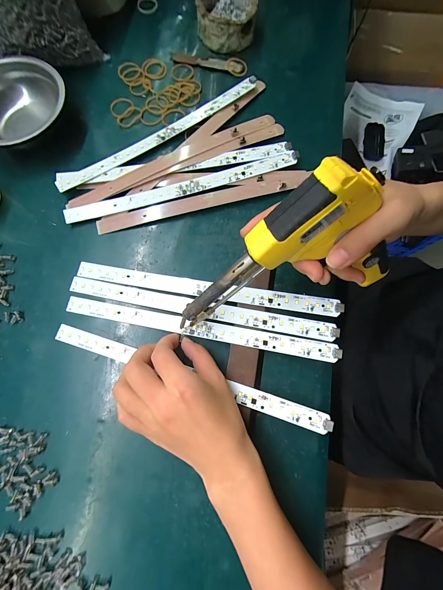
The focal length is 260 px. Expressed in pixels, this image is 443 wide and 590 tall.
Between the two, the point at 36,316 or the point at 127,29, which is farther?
the point at 127,29

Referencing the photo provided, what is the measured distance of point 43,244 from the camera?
11.90 inches

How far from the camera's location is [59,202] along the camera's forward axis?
312 millimetres

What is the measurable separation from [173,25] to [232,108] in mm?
230

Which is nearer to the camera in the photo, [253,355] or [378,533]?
[253,355]

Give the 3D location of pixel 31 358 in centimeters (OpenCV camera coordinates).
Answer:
(-20.1, 6.7, 27.1)

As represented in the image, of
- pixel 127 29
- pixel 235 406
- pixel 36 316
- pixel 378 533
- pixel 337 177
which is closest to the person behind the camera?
pixel 337 177

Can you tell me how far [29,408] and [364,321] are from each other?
1.347ft

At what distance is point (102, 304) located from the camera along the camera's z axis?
0.926 ft

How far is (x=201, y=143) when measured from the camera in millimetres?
320

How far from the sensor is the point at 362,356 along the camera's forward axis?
13.97 inches

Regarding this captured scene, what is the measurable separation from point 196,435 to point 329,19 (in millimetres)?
646

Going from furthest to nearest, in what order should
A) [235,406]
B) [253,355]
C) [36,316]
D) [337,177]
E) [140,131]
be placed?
[140,131]
[36,316]
[253,355]
[235,406]
[337,177]

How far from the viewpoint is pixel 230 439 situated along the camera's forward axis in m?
0.201

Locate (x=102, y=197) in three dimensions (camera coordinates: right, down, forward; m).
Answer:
(-0.144, -0.118, 0.309)

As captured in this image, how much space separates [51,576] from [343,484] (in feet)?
1.397

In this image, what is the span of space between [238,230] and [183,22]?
1.275 feet

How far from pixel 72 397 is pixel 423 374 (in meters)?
0.341

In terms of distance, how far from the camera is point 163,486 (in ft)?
0.799

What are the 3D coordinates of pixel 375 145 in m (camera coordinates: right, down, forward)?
(0.457, -0.444, 0.759)

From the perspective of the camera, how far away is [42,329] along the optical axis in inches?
10.89

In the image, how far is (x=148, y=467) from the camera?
0.247 metres

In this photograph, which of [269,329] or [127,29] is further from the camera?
[127,29]
